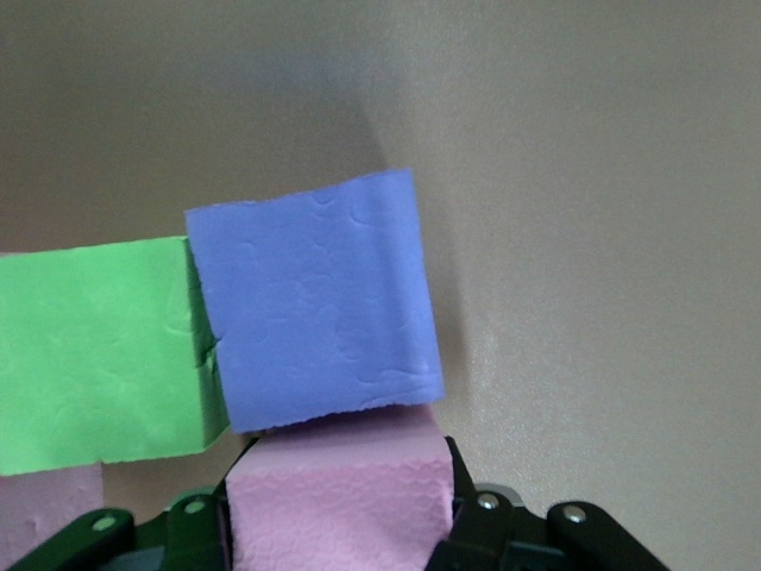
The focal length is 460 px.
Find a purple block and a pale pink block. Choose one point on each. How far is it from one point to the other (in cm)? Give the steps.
Purple block: pixel (315, 288), depth ≈ 11.8 cm
Pale pink block: pixel (337, 493), depth ≈ 11.6 cm
Offset in the image plane ≈ 5.2 cm
Depth offset = 11.8 − 11.6 = 0.2 cm
Distance = √(offset in the image plane² + depth offset²) = √(5.2² + 0.2²) = 5.2 cm
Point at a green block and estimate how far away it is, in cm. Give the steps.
Location: (109, 380)
Edge pixels: (91, 247), (115, 461)
Size in the image = √((115 − 91)² + (461 − 247)²) = 215 px
Physical size ≈ 5.4 cm
Depth = focal length × physical size / size in the image = 460 × 5.4 / 215 = 11.6 cm
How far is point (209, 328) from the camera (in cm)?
12.1
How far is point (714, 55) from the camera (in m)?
0.17
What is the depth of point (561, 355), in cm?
18.1
